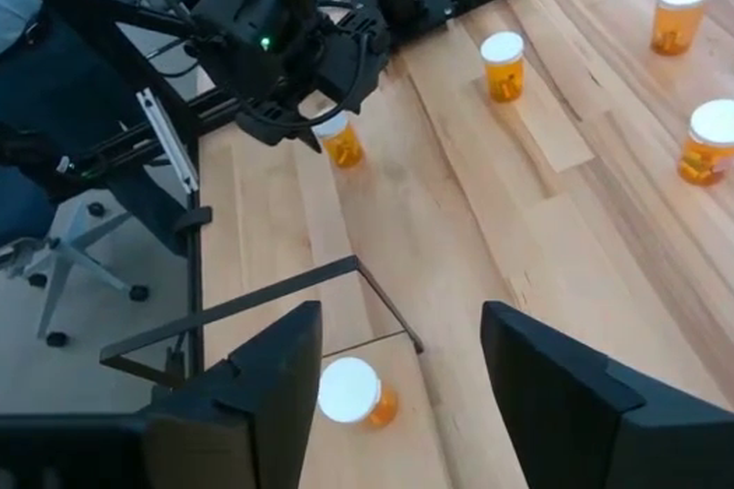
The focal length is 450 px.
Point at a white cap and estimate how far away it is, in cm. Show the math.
Pixel: (350, 382)
Edge pixels: (349, 358), (349, 422)
Size in pixels = 422 − 358 = 64 px
Physical size ≈ 4.3 cm
Distance from the camera = focal length × physical size / size in pixels = 450 × 4.3 / 64 = 30.2 cm
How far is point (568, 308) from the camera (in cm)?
40.2
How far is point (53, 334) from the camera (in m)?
1.70
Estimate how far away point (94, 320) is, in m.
1.72
